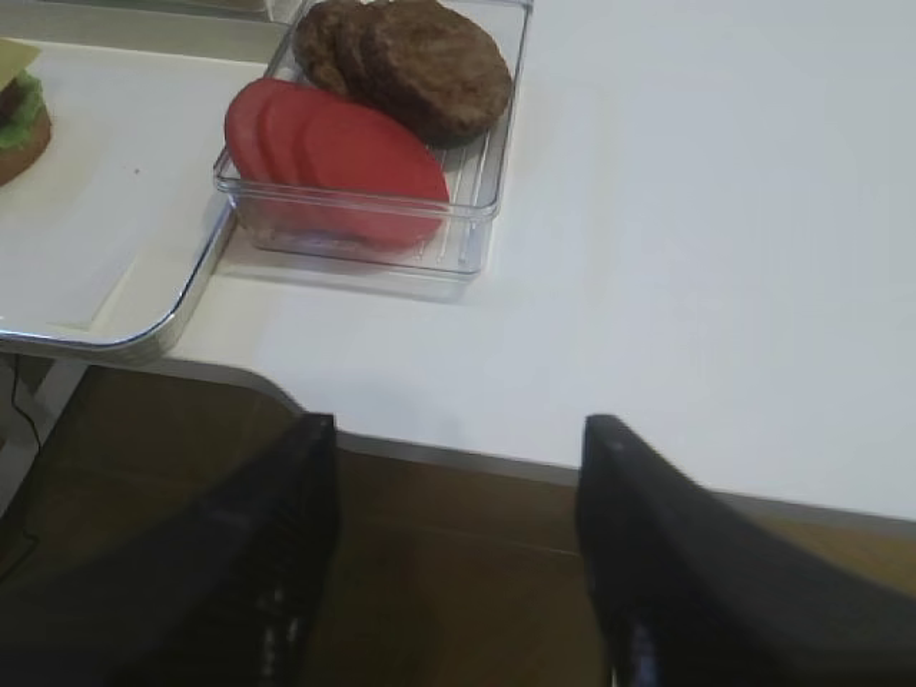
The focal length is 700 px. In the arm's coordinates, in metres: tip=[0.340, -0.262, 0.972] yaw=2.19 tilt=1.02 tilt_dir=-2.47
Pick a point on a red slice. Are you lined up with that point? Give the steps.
Red slice: at (239, 128)
Spot straight below the gripper: (488, 659)
Gap right in the image ≈ -0.112 m
Gap up in the image ≈ 0.221 m
Image right, in the arm's axes = (cos(yaw), sin(yaw)) = (cos(2.19), sin(2.19)) = (-0.580, 0.814)
Image up, in the arm's axes = (-sin(yaw), cos(yaw)) = (-0.814, -0.580)
Move = gap right × image right + gap up × image up = -0.112 × (-0.580, 0.814) + 0.221 × (-0.814, -0.580) = (-0.115, -0.219) m
New position = tip + move = (0.340, -0.262) + (-0.115, -0.219) = (0.225, -0.481) m
Length of the move = √((-0.115)² + (-0.219)²) = 0.247 m
Lined up (within 0.02 m)? 0.247 ≥ 0.02, so no
